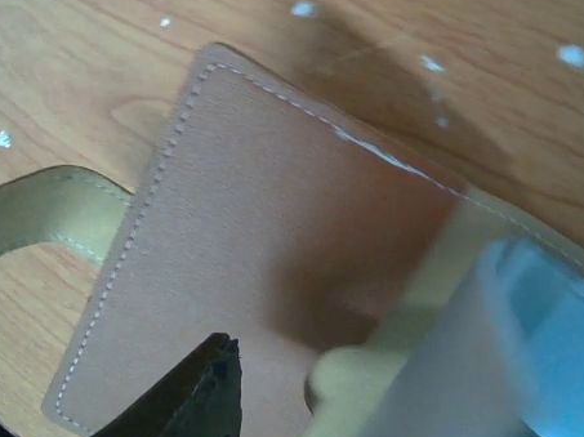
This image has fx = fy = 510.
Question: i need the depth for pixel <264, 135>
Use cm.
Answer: approx. 11.2 centimetres

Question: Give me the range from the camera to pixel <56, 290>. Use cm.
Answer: approx. 16.5 centimetres

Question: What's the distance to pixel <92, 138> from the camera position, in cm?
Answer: approx. 14.6 centimetres

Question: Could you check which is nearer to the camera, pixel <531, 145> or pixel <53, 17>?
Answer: pixel <531, 145>

